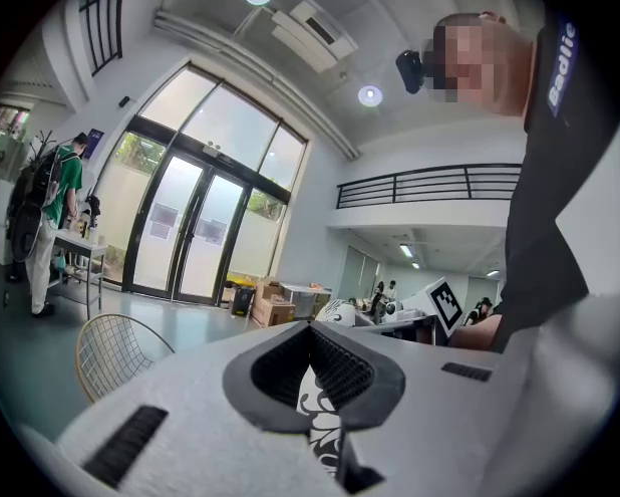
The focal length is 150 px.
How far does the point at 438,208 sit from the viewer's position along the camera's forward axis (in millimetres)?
2065

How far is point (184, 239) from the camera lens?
6.375ft

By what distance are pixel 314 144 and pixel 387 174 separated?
1.863 metres

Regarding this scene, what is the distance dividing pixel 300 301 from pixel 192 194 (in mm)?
2717

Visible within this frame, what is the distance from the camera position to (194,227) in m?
2.035

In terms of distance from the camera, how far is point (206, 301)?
216.4 cm

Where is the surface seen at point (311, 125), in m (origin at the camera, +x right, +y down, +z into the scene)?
(0.053, -3.022, 3.109)

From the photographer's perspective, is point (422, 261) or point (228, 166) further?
point (422, 261)

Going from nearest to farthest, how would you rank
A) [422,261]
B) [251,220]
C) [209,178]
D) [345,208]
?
[209,178]
[251,220]
[345,208]
[422,261]

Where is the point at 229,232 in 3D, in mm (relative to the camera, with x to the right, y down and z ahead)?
(-1396, -279, 2426)

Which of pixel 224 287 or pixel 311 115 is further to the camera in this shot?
pixel 311 115

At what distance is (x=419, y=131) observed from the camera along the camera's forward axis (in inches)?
102.28

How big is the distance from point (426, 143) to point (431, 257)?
3101mm

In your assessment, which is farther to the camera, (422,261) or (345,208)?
(422,261)

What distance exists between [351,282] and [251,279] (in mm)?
2980

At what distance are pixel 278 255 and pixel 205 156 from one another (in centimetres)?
221.2

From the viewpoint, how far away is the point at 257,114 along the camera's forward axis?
2.575 meters

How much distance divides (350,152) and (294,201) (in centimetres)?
231.9

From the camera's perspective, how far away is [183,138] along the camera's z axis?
1.689 meters

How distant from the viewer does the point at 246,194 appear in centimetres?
257.0

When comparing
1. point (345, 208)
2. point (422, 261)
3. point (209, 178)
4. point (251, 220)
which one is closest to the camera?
point (209, 178)

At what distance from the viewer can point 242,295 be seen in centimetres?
229.5

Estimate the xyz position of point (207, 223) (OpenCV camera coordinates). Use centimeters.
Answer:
(-167.8, -41.3, 217.5)
